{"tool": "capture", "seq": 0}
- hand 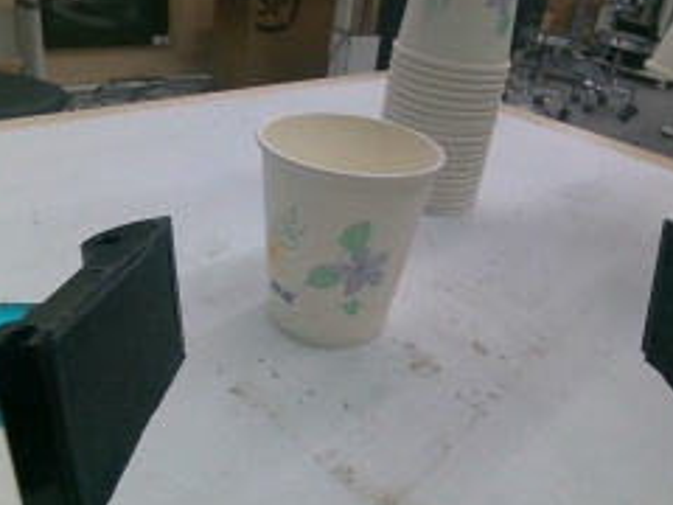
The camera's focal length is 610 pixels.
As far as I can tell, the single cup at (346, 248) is 23 centimeters from the camera.
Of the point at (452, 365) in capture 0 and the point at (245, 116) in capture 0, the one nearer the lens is the point at (452, 365) in capture 0.
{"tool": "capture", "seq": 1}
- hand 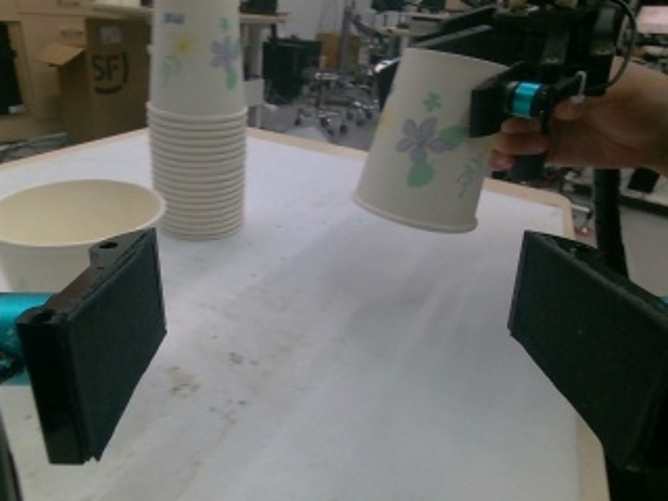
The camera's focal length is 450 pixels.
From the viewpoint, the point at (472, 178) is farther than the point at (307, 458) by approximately 4 centimeters.
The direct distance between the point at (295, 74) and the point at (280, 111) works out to 31 centimeters.
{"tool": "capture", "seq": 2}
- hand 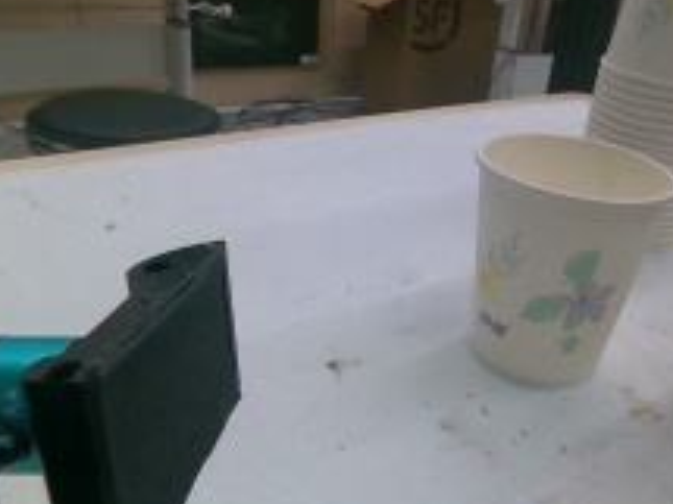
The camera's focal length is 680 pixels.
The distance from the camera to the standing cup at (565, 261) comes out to 22 centimeters.
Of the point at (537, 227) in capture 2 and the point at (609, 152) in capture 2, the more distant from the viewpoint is the point at (609, 152) in capture 2.
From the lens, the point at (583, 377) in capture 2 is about 25 centimeters away.
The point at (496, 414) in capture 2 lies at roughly 24 centimeters from the camera.
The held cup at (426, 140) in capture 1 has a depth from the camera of 22 centimeters.
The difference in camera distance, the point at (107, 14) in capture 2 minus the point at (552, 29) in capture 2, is -41 centimeters.
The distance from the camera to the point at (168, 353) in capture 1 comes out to 23 centimeters.
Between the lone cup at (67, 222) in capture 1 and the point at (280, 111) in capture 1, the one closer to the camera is the lone cup at (67, 222) in capture 1.
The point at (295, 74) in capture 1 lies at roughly 338 centimeters from the camera.
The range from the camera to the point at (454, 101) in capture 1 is 21 centimeters.
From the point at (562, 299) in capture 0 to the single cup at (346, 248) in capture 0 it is 15 centimeters.
